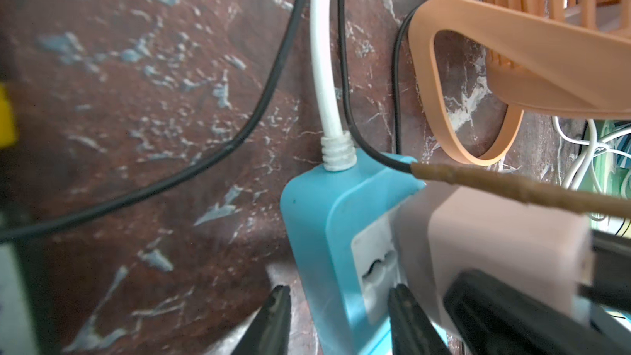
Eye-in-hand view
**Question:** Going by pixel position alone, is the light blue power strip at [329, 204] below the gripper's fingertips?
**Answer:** Nope.

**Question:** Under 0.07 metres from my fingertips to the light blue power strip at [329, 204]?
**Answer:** Yep.

